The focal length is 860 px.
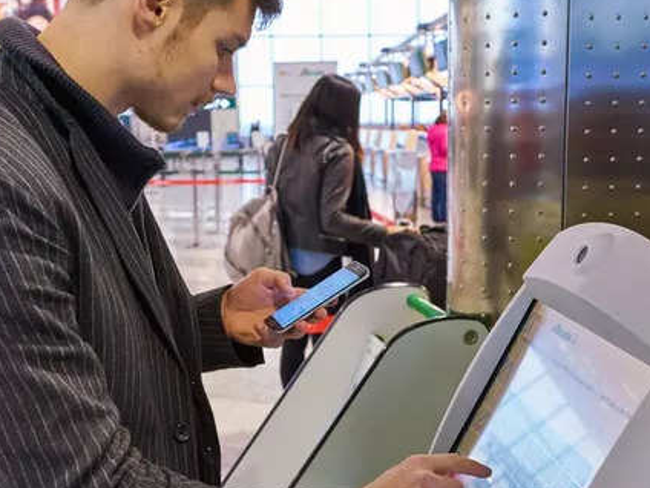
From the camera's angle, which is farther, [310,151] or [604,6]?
[310,151]

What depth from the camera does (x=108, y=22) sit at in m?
1.02

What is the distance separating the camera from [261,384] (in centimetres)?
476

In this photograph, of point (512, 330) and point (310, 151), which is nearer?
point (512, 330)

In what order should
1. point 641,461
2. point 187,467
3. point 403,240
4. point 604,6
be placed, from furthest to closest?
point 403,240
point 604,6
point 187,467
point 641,461

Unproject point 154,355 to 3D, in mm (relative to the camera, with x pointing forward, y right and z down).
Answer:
(1028, -206, 134)

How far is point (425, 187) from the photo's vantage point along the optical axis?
476 inches

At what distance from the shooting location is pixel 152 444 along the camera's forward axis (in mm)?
1024

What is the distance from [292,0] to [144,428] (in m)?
20.6

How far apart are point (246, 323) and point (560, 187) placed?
30.3 inches

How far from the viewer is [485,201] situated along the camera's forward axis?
193cm

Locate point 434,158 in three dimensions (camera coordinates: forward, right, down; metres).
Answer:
(9.94, 1.26, -0.98)

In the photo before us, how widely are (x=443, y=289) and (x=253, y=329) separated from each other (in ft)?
6.93

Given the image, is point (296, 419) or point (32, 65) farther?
point (296, 419)

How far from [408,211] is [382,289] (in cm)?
780

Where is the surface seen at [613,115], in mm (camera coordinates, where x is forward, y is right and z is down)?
(1808, 599, -265)

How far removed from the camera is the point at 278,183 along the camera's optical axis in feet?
12.2

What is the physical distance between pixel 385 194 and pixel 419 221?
9.27ft

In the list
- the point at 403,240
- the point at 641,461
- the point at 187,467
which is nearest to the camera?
the point at 641,461

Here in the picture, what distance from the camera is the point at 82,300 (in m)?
0.91

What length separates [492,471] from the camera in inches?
42.0

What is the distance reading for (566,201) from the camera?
186cm

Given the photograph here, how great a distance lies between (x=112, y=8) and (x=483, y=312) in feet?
3.94
